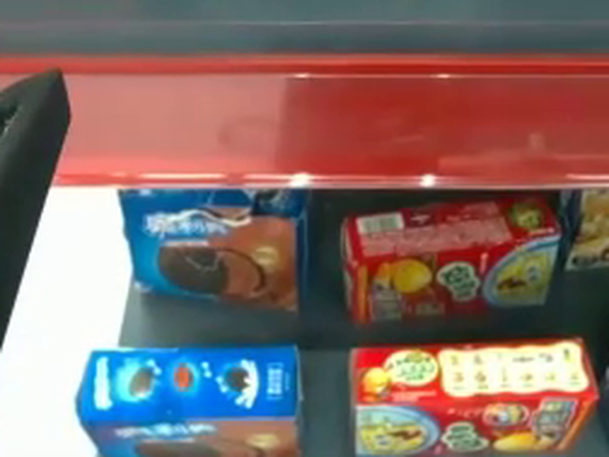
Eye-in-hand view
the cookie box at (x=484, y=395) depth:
18.9in
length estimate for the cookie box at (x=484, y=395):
5.7in
